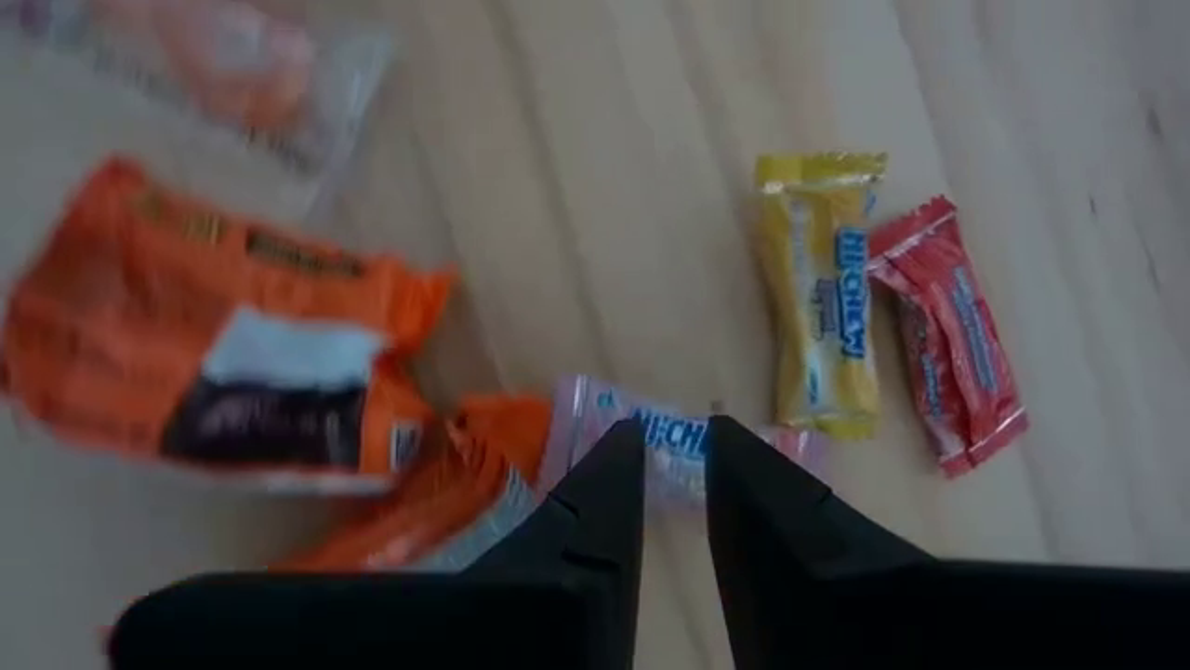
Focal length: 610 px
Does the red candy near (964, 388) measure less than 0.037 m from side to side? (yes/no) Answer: yes
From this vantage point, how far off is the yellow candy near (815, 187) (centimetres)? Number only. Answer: 12.1
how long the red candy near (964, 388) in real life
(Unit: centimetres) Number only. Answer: 6.1
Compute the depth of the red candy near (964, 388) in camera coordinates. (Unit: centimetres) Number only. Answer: 13.5
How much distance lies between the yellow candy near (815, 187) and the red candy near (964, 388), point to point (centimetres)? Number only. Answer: 5.9
